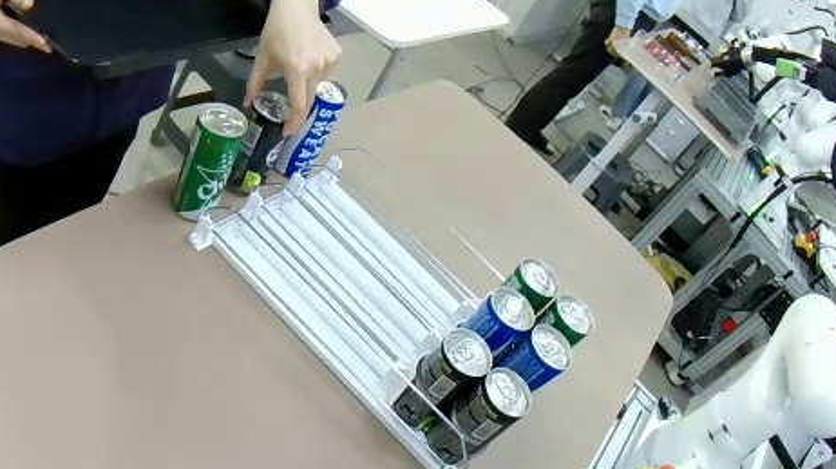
The width of the green can located at (219, 131) is 47 mm.
Of the Pepsi can located at (332, 104) and the black tray located at (122, 13), the more remote from the camera is the Pepsi can.
